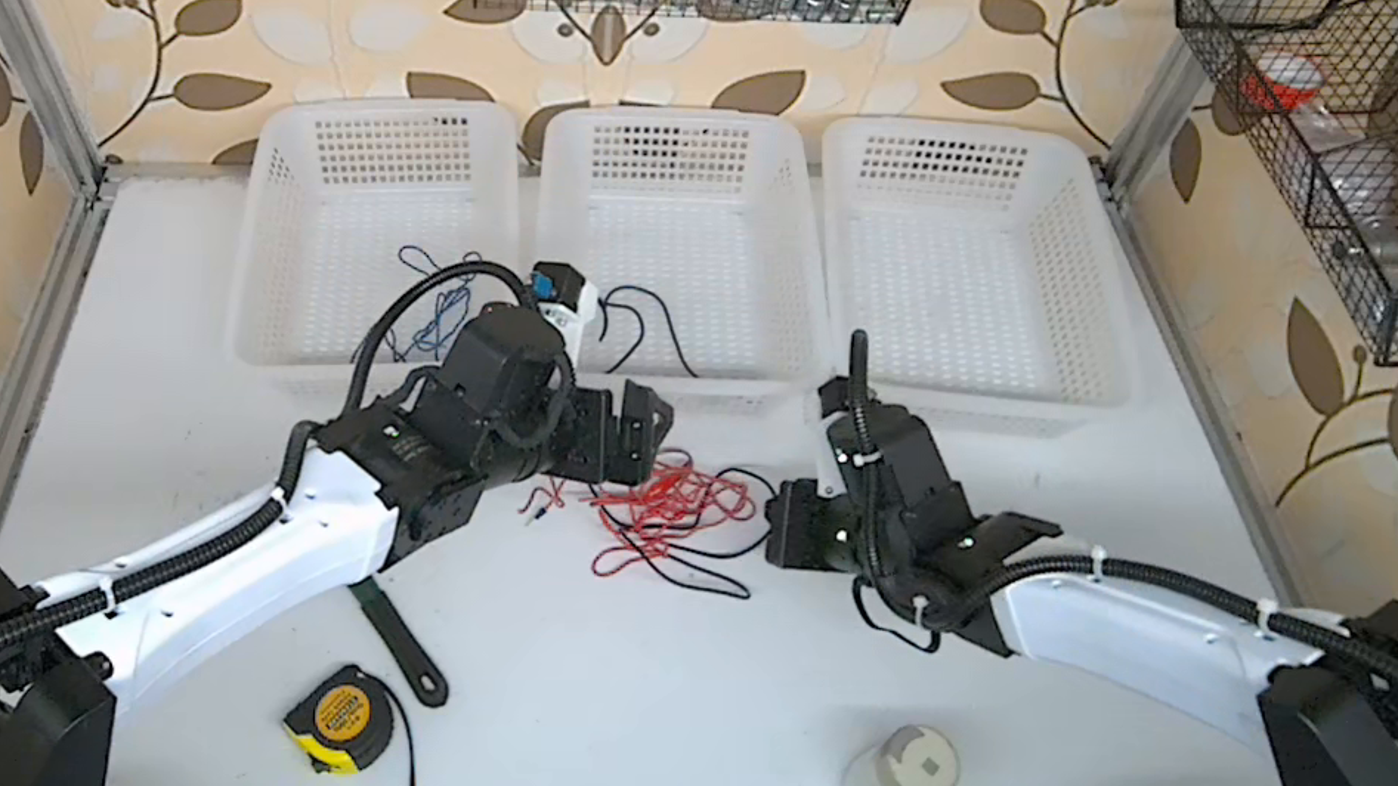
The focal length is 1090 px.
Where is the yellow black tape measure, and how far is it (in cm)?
(349, 718), 81.9 cm
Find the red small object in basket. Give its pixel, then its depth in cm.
(1290, 98), 82.7 cm
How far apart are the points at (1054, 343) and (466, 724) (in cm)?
65.5
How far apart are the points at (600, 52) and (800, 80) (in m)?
0.221
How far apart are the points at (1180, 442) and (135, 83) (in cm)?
111.3
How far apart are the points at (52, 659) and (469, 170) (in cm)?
79.5
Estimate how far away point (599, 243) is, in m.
1.161
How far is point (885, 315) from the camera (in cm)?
109.0
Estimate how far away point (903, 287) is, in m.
1.124
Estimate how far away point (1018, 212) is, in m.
1.145
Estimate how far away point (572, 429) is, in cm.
73.5
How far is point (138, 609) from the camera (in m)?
0.469
